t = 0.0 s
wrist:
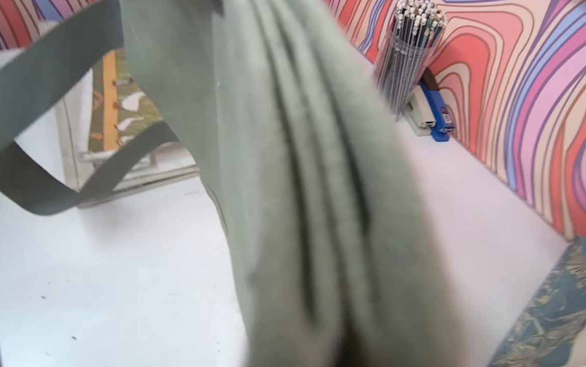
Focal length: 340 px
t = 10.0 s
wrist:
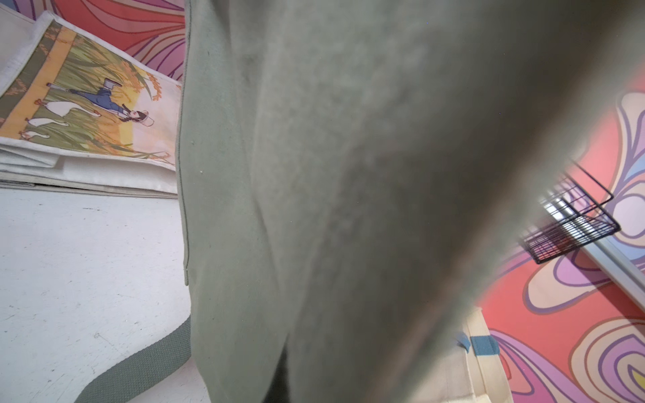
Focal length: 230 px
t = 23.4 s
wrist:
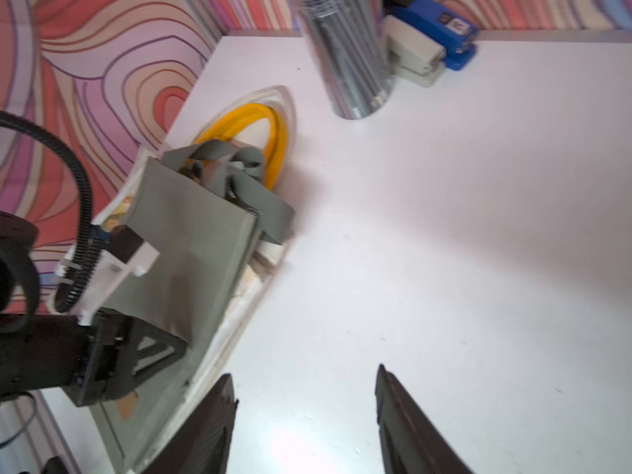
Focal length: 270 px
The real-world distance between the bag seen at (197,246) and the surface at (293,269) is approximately 12.4 centimetres.
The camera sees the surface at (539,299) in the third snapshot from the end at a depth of 45.5 centimetres.
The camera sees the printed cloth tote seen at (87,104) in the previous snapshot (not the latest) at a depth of 36.9 centimetres.
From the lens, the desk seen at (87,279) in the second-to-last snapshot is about 27.5 centimetres away.
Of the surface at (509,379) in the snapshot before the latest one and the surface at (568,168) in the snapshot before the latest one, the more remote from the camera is the surface at (509,379) in the snapshot before the latest one.
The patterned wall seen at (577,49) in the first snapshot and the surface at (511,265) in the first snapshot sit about 32.0 centimetres from each other.
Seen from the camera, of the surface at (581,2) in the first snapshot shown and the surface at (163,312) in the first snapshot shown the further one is the surface at (581,2) in the first snapshot shown.
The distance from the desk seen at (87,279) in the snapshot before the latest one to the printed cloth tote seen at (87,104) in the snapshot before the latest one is 27.1 centimetres.
